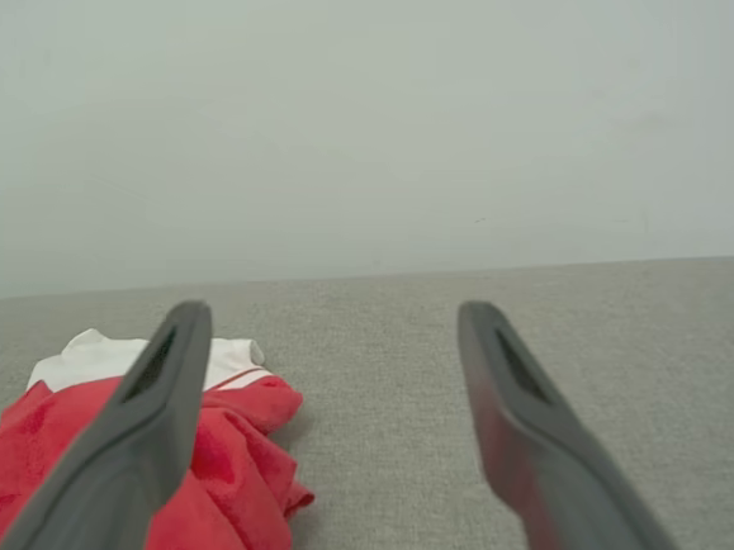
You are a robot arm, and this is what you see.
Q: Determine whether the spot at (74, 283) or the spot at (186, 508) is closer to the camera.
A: the spot at (186, 508)
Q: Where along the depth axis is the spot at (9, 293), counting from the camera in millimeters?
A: roughly 692mm
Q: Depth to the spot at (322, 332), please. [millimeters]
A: roughly 400mm
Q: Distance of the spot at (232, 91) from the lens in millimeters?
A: roughly 595mm
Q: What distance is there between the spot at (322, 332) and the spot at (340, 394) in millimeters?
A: roughly 73mm
